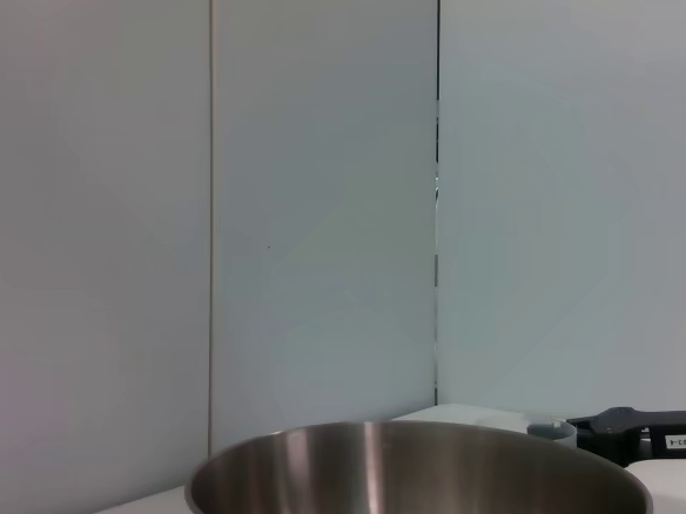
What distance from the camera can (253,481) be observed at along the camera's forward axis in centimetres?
39.5

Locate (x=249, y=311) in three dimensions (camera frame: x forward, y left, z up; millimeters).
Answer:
(698, 91, -53)

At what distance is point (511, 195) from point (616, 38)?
214 millimetres

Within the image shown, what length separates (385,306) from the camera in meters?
0.877

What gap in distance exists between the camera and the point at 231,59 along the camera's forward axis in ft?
2.225

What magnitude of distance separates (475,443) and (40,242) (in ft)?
1.113

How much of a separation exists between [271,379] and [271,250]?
131mm

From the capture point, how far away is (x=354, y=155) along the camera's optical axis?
82.7cm

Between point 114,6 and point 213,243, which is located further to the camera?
point 213,243

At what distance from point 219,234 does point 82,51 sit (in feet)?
0.643

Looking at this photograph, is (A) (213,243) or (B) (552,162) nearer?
(A) (213,243)

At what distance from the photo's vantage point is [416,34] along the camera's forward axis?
926 millimetres

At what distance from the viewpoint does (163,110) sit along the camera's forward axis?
61.6 cm

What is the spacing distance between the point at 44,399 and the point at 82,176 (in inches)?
6.72

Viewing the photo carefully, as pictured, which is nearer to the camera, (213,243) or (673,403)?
(213,243)

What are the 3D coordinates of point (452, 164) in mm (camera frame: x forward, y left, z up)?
(953, -146, 123)

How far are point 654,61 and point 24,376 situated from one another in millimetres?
711

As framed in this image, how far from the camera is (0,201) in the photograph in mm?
505

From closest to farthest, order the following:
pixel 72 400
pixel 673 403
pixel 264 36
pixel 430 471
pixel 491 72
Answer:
pixel 430 471 → pixel 72 400 → pixel 264 36 → pixel 673 403 → pixel 491 72

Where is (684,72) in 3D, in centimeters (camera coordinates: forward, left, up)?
(78.7, -37.0, 20.1)

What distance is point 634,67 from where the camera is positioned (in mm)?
817

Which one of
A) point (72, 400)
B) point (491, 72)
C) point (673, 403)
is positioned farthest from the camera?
point (491, 72)

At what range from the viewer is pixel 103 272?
0.570 metres
